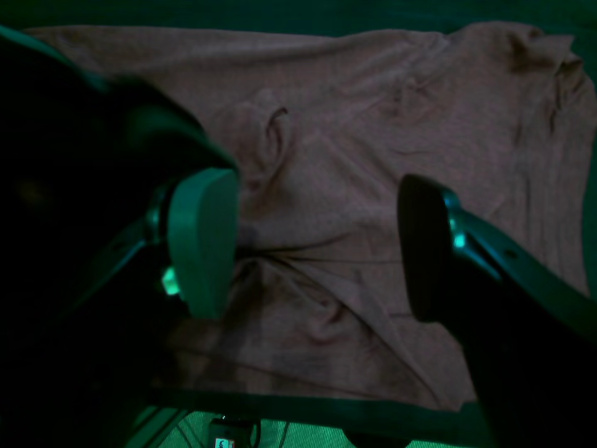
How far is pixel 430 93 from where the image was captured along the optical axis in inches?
8.77

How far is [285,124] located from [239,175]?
0.04m

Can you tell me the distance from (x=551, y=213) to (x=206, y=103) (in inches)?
9.44

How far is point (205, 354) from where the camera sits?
0.22 m

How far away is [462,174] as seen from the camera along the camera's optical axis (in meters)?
0.22

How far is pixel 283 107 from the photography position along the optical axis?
22.0 centimetres

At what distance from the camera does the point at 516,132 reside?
0.717 feet

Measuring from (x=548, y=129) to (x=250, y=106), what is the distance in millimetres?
195

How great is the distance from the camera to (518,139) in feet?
0.72

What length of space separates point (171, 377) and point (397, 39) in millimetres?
264

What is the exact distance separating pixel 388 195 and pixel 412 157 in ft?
0.10

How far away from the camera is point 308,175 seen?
22.2cm

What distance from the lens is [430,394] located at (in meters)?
0.21

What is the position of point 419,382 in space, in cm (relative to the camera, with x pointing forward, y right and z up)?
(20.8, 7.5, -9.8)

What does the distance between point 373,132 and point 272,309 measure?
0.13 meters

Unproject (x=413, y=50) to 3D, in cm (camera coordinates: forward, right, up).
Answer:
(22.5, 7.7, 11.6)

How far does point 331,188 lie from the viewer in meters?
0.22

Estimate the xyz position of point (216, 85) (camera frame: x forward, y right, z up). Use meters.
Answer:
(0.235, -0.056, 0.094)
